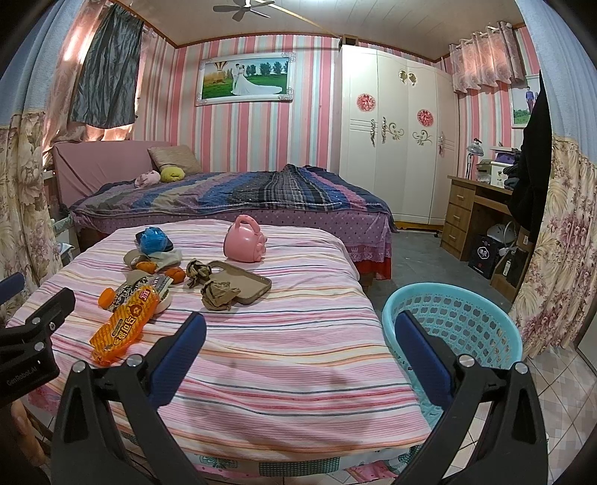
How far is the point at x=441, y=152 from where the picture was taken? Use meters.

2.220 m

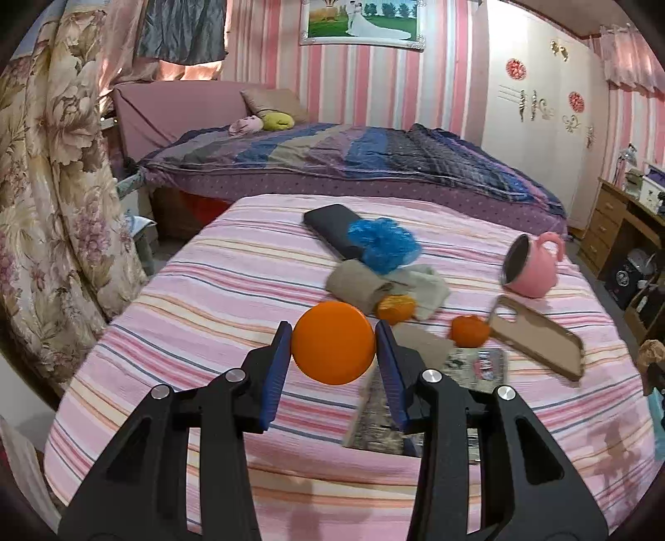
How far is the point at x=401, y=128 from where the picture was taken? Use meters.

2.396 m

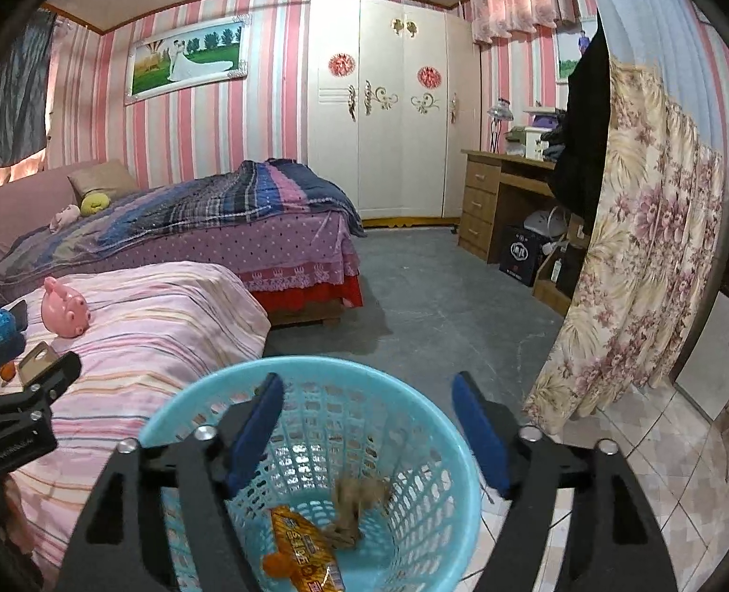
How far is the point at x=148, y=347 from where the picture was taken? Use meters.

0.262 m

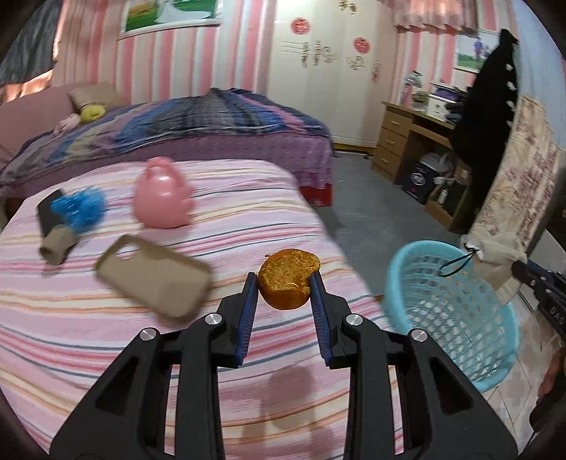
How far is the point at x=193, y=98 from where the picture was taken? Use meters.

1.636 m

